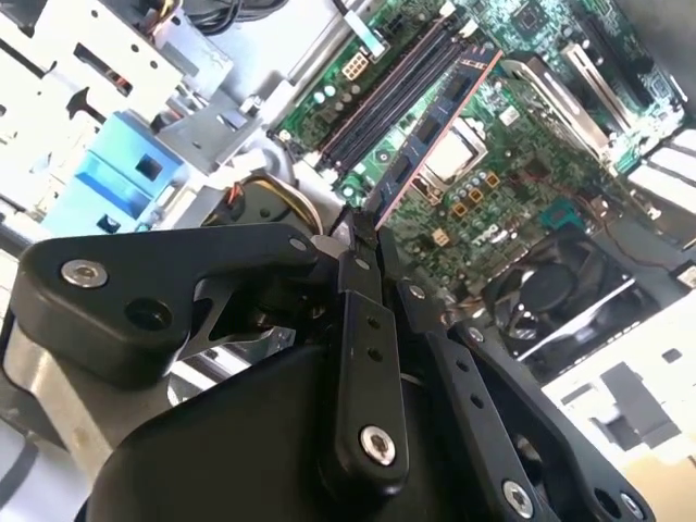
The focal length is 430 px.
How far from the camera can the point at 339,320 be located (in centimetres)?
9.1

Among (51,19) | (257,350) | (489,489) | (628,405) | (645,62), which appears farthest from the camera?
(628,405)

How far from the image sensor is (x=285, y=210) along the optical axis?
39.7 centimetres

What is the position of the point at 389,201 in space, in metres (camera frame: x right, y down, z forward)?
(0.016, -0.022, 0.163)

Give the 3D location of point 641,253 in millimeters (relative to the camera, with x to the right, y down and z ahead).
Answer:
(207, -4, 299)

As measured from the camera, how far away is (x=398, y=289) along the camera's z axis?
121 mm

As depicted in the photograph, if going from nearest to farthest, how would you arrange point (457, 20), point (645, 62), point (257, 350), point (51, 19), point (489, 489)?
point (489, 489) < point (51, 19) < point (257, 350) < point (457, 20) < point (645, 62)

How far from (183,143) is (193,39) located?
0.10 meters

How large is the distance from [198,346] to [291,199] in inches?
11.82

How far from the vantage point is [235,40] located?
0.34 m

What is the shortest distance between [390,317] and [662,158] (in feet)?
1.23

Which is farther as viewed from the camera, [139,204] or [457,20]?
[457,20]

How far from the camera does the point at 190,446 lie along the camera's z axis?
0.188 feet

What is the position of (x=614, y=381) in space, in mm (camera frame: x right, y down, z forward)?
(266, 120, 422)

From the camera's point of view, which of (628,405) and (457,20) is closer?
(457,20)

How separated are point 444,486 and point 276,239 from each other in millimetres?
66

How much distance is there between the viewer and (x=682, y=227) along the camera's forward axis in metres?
0.29

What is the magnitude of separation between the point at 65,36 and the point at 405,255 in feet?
0.99

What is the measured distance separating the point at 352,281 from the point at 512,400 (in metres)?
0.05

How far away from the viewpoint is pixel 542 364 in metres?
0.29

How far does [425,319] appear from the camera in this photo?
11.1 cm

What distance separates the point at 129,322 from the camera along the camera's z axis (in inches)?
2.63
